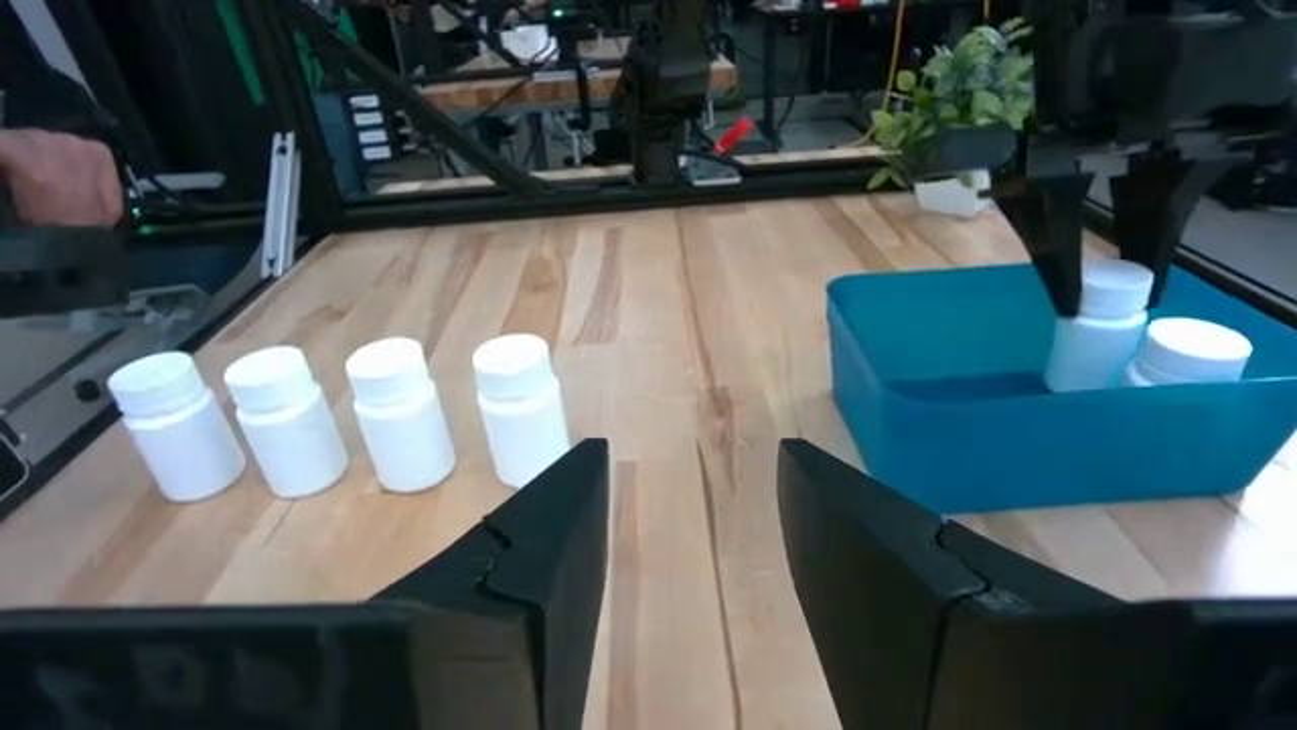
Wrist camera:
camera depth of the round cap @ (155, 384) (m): 0.316
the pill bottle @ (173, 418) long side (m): 0.077
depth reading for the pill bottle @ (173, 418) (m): 0.324
